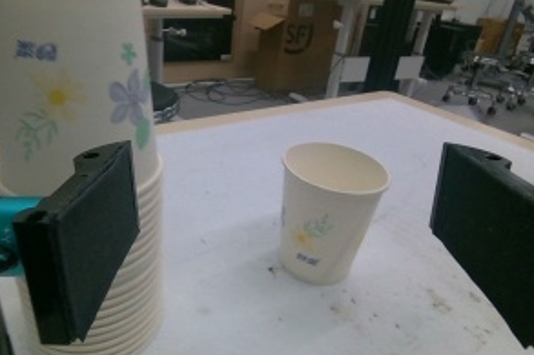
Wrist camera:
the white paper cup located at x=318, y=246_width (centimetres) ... 5.6
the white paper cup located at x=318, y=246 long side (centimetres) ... 9.7
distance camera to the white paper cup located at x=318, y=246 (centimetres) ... 25.3
